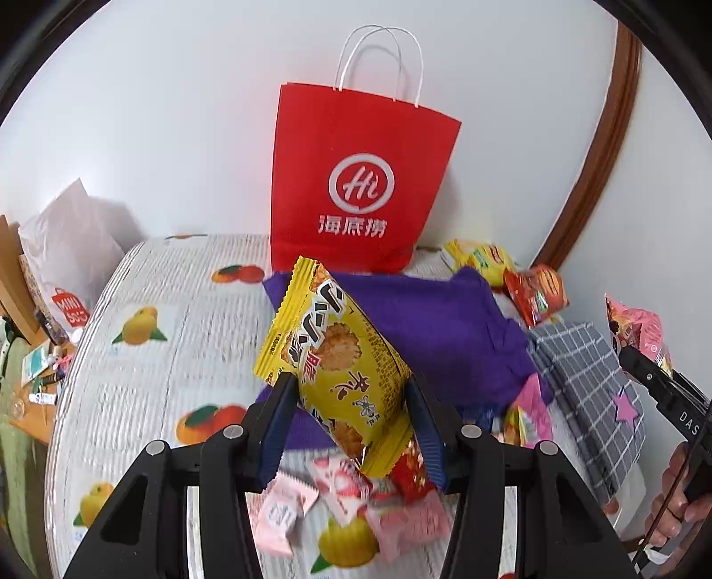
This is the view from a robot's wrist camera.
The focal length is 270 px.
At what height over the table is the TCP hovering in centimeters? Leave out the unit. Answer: 14.5
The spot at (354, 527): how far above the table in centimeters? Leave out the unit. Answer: 0.0
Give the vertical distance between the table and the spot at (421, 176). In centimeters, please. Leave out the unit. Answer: 17.7
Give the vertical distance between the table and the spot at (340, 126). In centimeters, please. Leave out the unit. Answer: 22.3
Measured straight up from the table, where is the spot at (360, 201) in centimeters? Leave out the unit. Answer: 12.7
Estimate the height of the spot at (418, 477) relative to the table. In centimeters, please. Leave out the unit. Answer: 2.4
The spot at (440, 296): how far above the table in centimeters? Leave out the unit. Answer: 1.8
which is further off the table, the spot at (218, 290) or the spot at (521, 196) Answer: spot at (521, 196)
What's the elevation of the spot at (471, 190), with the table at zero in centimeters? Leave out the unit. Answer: 14.4
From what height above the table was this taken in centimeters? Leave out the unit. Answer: 26.0
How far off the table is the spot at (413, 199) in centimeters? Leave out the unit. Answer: 14.2
